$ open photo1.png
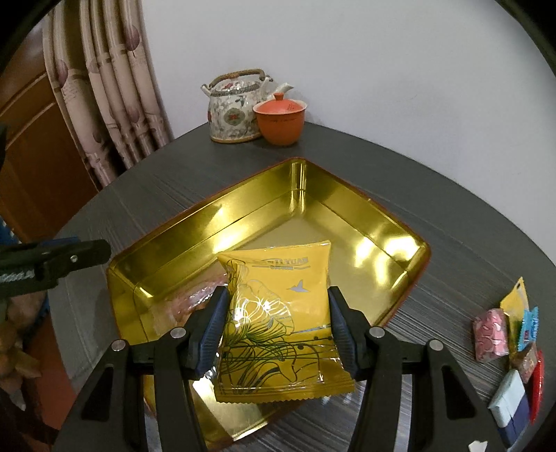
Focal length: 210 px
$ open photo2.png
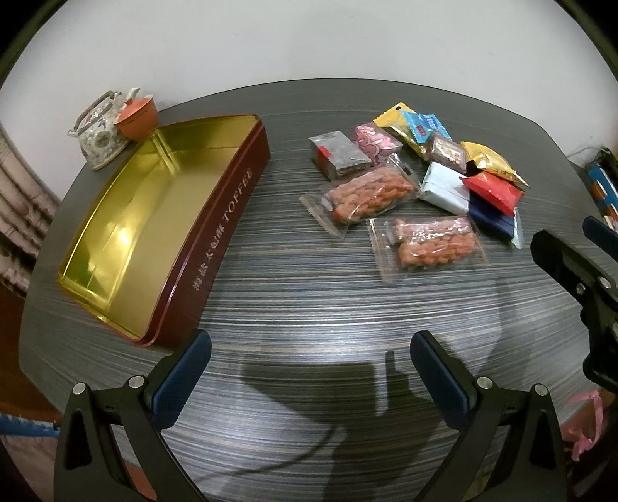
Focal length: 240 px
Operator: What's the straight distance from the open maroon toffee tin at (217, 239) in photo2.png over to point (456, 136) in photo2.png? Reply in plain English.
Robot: Going straight from the open maroon toffee tin at (217, 239) in photo2.png to point (456, 136) in photo2.png covers 14.4 inches.
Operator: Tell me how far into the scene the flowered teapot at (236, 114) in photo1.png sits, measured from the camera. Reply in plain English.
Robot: The depth of the flowered teapot at (236, 114) in photo1.png is 12.9 inches.
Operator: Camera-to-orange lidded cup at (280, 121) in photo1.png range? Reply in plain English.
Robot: The orange lidded cup at (280, 121) in photo1.png sits 11.8 inches from the camera.
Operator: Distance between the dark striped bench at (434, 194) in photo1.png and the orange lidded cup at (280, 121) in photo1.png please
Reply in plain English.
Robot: The dark striped bench at (434, 194) in photo1.png and the orange lidded cup at (280, 121) in photo1.png are 10.4 inches apart.
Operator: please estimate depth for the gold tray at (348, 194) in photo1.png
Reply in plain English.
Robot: From the lens, the gold tray at (348, 194) in photo1.png is about 8.0 inches away.
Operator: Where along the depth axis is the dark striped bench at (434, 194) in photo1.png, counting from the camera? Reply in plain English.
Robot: From where the picture was taken, the dark striped bench at (434, 194) in photo1.png is about 10.0 inches away.
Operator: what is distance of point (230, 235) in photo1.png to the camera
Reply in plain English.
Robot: Point (230, 235) in photo1.png appears at a camera distance of 8.9 inches.
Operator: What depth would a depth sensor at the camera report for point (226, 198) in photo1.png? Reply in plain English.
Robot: Seen from the camera, point (226, 198) in photo1.png lies at a depth of 8.1 inches.
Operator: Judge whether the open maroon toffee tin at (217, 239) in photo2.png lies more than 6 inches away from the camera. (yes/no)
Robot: yes
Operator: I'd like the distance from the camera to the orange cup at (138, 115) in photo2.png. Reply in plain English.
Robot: From the lens, the orange cup at (138, 115) in photo2.png is about 10.6 inches away.
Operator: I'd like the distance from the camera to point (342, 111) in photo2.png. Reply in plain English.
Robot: In camera coordinates, point (342, 111) in photo2.png has a depth of 12.0 inches.
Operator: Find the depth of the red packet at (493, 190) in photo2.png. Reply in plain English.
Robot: Along the camera's viewing axis, the red packet at (493, 190) in photo2.png is 7.0 inches out.
